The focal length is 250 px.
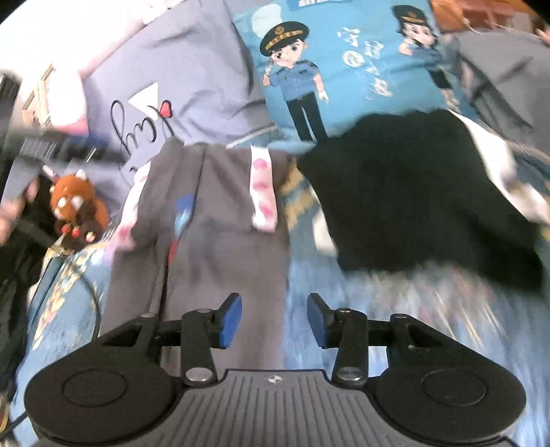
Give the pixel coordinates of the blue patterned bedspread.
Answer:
(395, 309)

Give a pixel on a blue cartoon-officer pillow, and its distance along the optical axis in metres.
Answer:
(337,65), 0.344 metres

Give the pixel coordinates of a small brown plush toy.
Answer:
(77, 206)

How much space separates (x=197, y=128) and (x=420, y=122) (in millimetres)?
512

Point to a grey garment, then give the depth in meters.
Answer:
[220, 220], 0.279 meters

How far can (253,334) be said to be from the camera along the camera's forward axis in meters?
0.20

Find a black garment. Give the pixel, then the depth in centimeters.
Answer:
(419, 193), 16.2 centimeters

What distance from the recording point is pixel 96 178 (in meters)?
0.67

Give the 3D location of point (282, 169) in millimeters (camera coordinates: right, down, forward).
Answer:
(11, -101, 359)

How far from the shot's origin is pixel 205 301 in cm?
22.5

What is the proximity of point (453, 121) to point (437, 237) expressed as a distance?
12.9cm

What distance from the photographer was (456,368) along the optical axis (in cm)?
4.9

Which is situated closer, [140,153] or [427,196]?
[427,196]

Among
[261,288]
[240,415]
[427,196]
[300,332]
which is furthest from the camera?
[261,288]

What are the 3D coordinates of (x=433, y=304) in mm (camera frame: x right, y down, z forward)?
(121, 49, 164)

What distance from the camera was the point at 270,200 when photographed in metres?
0.30

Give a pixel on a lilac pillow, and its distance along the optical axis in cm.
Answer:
(172, 79), 50.4 cm

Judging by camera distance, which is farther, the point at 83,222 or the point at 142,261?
the point at 83,222

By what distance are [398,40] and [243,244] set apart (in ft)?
1.43

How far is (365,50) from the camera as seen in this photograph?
1.065ft

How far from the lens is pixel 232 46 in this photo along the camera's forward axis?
447 mm

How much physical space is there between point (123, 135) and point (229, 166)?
1.576 feet

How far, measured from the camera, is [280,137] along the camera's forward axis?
0.46 metres
